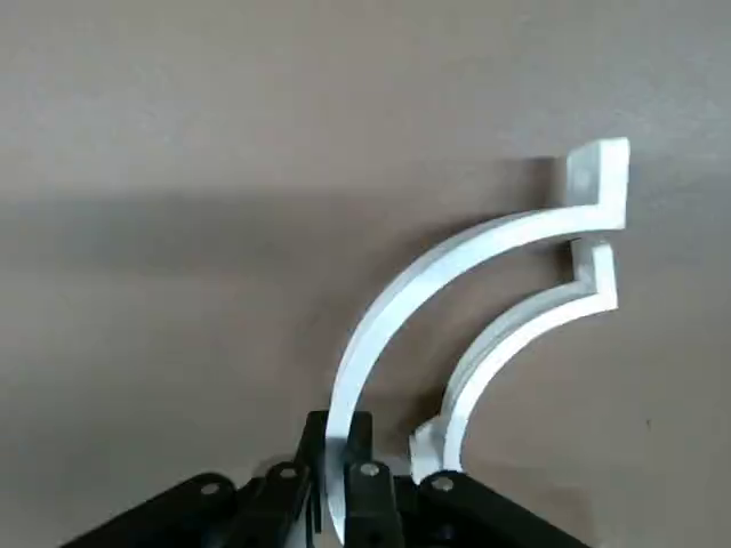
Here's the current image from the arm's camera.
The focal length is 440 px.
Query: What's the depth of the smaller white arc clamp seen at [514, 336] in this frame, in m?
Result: Roughly 0.146 m.
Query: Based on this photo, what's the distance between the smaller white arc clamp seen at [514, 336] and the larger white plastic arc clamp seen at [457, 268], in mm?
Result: Roughly 36 mm.
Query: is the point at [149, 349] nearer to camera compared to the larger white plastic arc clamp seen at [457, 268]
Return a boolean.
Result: False
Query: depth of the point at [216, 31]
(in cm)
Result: Roughly 15.1 cm.
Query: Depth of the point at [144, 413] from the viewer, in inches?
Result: Roughly 7.0 in.
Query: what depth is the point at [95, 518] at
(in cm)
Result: Roughly 18.7 cm.
